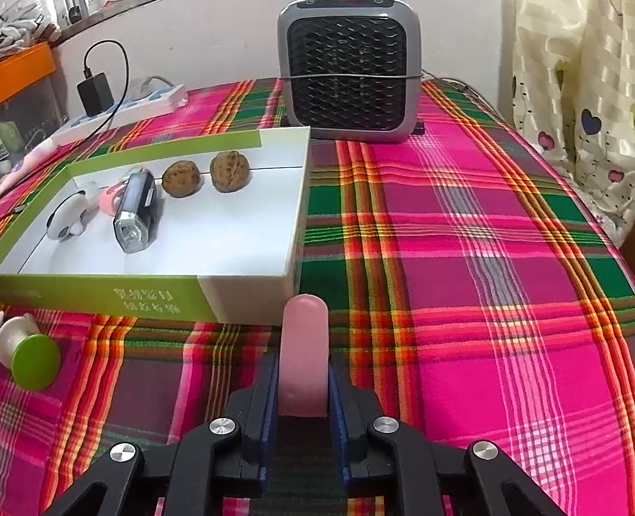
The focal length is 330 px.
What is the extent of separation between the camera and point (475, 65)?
0.499 m

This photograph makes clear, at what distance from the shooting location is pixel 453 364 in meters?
0.131

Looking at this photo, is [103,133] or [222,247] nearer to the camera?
[222,247]

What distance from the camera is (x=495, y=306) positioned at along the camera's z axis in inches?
5.94

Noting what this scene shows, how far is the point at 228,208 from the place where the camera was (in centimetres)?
21.5

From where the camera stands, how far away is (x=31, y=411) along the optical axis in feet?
0.367

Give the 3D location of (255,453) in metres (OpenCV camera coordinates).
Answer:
(-0.015, 0.047, 0.068)

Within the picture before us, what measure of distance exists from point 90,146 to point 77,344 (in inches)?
14.08

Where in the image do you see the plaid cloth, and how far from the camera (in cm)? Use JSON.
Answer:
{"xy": [487, 254], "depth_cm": 17.6}

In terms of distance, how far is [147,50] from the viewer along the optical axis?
1.563ft

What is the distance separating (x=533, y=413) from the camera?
10.9 centimetres

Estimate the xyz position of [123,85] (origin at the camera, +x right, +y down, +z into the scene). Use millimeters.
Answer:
(-387, -364, 516)

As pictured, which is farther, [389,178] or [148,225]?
[389,178]

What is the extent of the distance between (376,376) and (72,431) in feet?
0.489

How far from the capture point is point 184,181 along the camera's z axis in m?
0.219

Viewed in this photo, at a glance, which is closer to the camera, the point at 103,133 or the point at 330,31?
the point at 330,31

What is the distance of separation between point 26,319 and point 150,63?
1.898 feet

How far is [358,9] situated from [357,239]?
0.584 ft
